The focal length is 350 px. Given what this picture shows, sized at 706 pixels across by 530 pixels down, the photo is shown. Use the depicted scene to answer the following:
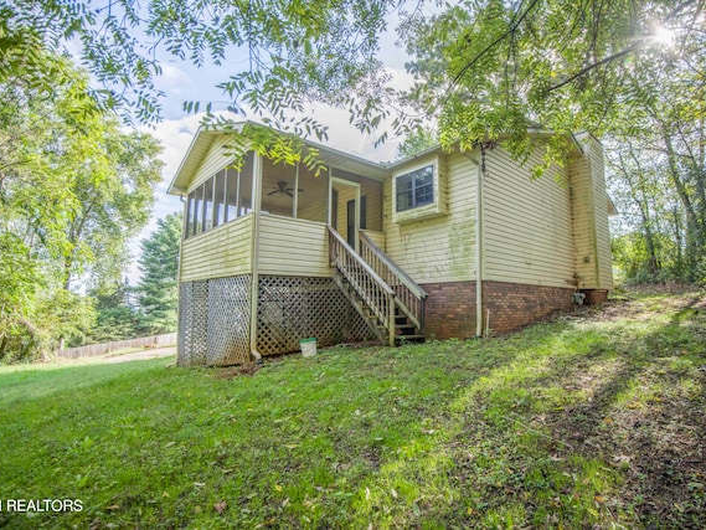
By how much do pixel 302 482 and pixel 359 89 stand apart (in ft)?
13.4

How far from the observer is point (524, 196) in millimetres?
9100

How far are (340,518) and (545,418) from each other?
1.92m

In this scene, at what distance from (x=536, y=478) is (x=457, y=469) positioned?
1.71 ft

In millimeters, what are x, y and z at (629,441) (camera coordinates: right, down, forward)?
(2021, 1286, 2490)

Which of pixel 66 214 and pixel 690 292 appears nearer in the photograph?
pixel 66 214

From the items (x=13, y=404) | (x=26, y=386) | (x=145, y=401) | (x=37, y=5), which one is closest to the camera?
(x=37, y=5)

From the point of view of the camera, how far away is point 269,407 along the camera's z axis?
429 cm

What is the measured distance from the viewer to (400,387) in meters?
4.32

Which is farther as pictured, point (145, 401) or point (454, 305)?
point (454, 305)

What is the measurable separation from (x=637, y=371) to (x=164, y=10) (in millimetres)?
6243

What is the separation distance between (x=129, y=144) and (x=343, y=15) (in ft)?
73.5

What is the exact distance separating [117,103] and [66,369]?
1498 cm

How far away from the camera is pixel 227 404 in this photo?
4.70 metres

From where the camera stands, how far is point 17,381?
36.4 ft

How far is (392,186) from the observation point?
974 cm

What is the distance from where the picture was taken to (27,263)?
24.0ft

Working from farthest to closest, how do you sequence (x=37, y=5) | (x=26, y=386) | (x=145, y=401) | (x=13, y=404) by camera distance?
(x=26, y=386), (x=13, y=404), (x=145, y=401), (x=37, y=5)

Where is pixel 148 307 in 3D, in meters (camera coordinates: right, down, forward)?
(-18.74, 3.89, 33.43)

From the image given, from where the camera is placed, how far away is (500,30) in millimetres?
3186

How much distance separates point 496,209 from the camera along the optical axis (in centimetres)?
821

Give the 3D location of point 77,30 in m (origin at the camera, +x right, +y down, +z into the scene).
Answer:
(-2.35, -2.01, 3.14)

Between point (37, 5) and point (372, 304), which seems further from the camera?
point (372, 304)
